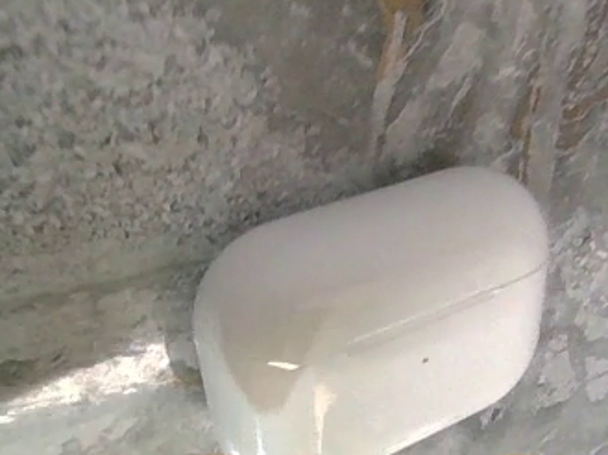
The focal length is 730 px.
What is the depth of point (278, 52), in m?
0.102
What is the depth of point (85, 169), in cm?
9.4
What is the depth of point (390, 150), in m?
0.118
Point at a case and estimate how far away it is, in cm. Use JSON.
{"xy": [376, 324], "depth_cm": 10.2}
